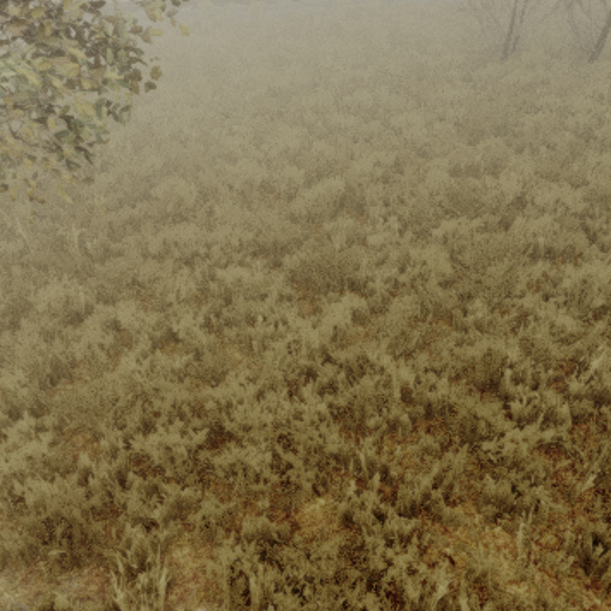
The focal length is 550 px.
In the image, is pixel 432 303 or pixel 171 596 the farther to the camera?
pixel 432 303

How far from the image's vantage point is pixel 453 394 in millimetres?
4713

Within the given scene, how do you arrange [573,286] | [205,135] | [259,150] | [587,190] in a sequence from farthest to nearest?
[205,135], [259,150], [587,190], [573,286]

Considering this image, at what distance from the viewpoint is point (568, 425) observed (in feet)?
16.0

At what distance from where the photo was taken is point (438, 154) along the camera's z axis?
33.4 feet

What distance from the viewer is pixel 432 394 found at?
16.7 ft

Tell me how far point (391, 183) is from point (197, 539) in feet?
21.8

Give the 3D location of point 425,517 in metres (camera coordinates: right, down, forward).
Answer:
(0.96, 1.72, 4.36)

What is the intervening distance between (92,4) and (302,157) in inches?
164

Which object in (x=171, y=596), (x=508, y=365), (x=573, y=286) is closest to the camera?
(x=171, y=596)

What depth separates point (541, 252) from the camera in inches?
290

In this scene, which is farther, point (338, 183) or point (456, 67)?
point (456, 67)

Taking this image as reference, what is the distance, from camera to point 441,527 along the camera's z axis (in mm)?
4279

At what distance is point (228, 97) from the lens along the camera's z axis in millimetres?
13255

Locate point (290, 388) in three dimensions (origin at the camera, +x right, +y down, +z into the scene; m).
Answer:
(-0.18, 0.88, 5.65)

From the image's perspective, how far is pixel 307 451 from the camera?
15.2 ft

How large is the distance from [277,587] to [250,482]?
3.32 feet

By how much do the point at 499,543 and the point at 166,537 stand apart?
2.57 m

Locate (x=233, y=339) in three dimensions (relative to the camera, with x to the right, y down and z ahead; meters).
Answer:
(-0.84, 0.42, 6.19)

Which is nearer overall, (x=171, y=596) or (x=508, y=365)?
(x=171, y=596)

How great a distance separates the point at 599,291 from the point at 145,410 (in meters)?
5.18

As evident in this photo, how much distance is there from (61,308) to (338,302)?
10.9 feet

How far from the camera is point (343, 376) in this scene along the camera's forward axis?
17.4 feet
